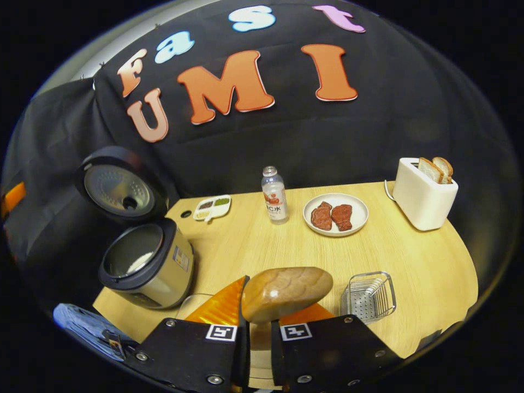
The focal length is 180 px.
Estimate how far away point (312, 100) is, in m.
0.513
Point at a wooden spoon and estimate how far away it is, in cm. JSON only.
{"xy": [286, 292], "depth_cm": 7.0}
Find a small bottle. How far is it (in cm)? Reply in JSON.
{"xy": [275, 195], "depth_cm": 47.9}
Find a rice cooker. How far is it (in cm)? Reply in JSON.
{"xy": [148, 265], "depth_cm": 26.8}
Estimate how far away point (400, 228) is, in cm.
36.1
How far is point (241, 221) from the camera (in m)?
0.599
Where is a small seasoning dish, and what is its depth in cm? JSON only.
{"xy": [212, 207], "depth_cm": 71.7}
